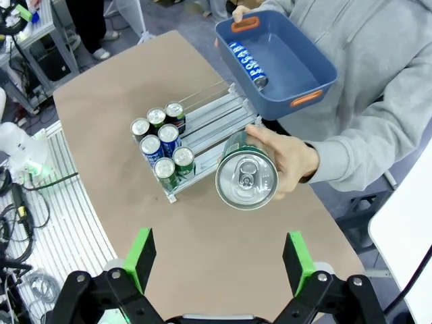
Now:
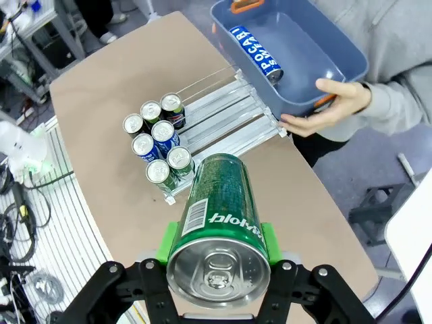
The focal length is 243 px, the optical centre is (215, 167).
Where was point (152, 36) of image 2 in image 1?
[153, 52]
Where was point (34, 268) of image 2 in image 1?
[31, 267]
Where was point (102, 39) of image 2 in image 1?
[96, 55]
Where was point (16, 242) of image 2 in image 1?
[13, 242]
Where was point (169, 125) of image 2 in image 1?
[174, 128]
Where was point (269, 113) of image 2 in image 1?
[259, 122]
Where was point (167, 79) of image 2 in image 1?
[167, 90]
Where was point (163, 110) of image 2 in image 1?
[167, 116]
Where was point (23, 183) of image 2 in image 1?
[23, 184]
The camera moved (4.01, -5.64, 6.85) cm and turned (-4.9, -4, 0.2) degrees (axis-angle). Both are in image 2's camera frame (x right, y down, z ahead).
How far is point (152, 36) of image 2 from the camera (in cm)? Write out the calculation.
In image 1: (153, 52)
Lens distortion: too large to triangulate
Estimated depth ≈ 79.1 cm
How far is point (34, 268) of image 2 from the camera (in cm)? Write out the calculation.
In image 1: (31, 267)
Lens distortion: too large to triangulate
Estimated depth ≈ 65.7 cm
